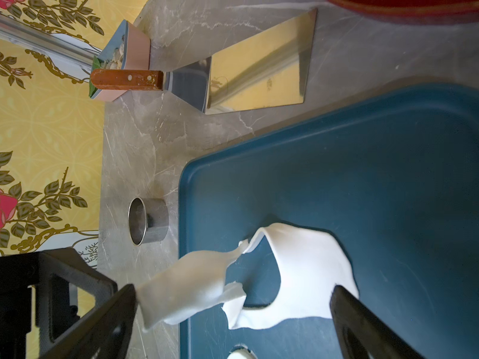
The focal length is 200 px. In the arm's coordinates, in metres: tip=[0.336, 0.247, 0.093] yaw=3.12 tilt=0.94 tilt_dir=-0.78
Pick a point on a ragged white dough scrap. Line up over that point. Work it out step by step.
Ragged white dough scrap: at (314, 266)
Spot straight below the gripper: (301, 266)
Gap right in the picture ≈ 0.009 m
Gap up in the picture ≈ 0.002 m
Picture right, in the arm's axes = (cos(yaw), sin(yaw)) = (cos(3.12), sin(3.12)) = (-1.000, 0.022)
Picture up, in the arm's axes = (-sin(yaw), cos(yaw)) = (-0.022, -1.000)
Move = gap right · picture right + gap up · picture up = 0.009 · (-1.000, 0.022) + 0.002 · (-0.022, -1.000) = (-0.009, -0.002) m
New position = tip + move = (0.336, 0.247) + (-0.009, -0.002) = (0.327, 0.245) m
Length of the move = √((-0.009)² + (-0.002)²) = 0.009 m
Already lined up (within 0.02 m)? 0.009 < 0.02, so yes
